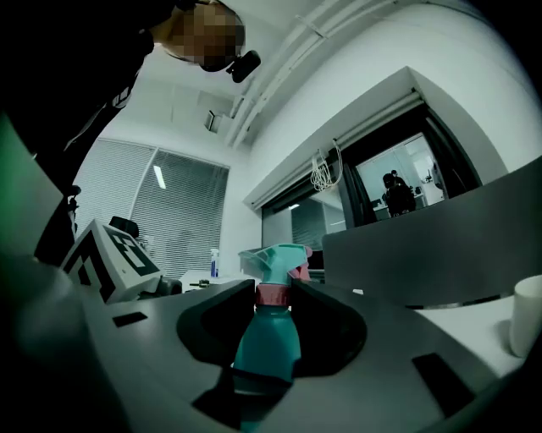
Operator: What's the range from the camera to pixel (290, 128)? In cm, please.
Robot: 108.3
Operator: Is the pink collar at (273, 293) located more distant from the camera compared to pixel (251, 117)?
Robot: no
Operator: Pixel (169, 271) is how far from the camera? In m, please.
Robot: 1.155
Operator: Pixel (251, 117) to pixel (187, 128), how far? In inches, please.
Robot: 44.3
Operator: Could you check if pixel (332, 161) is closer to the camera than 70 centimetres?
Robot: no
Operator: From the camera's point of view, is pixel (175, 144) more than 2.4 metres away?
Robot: no
